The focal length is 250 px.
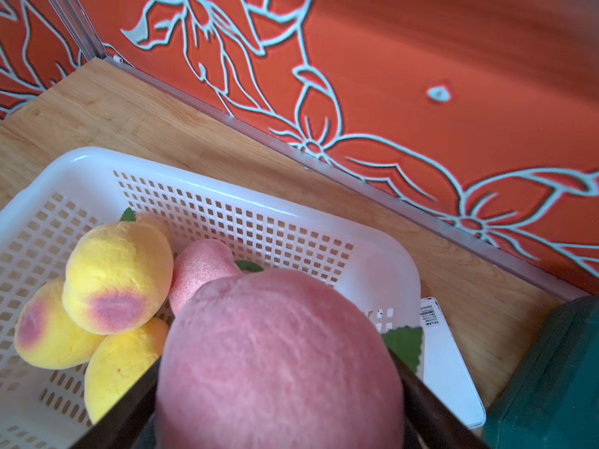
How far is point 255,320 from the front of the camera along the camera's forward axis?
0.220ft

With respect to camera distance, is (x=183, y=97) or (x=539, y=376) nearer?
(x=539, y=376)

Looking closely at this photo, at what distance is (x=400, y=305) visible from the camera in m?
0.194

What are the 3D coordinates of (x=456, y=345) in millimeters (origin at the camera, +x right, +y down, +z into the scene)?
(150, 110, 262)

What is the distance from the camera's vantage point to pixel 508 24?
0.204m

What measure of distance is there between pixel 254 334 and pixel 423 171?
32.0cm

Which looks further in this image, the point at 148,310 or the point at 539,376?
the point at 539,376

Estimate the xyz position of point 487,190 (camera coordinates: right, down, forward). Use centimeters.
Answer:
(21.1, -3.6, 30.5)

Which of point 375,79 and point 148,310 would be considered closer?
point 148,310

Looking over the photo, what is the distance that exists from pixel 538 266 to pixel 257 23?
1.454 ft

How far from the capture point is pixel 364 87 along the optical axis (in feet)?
0.943

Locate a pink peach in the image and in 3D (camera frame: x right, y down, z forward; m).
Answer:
(275,326), at (-0.007, 0.025, 0.066)

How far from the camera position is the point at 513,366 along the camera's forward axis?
0.279m

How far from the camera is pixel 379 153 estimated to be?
33.8 cm

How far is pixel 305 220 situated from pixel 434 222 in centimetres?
22.7

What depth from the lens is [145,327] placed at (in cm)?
20.5

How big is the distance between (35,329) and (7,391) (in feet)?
0.291

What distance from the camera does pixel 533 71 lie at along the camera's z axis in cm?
21.7
